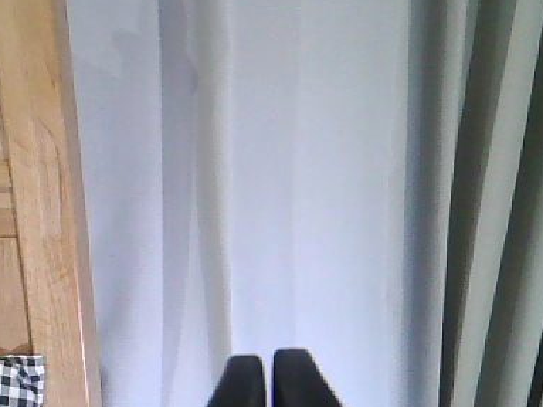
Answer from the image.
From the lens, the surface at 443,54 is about 91.5 centimeters away.
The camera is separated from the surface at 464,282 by 102.7 centimeters.
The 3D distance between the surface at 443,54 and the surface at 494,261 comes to 31.1 centimeters.
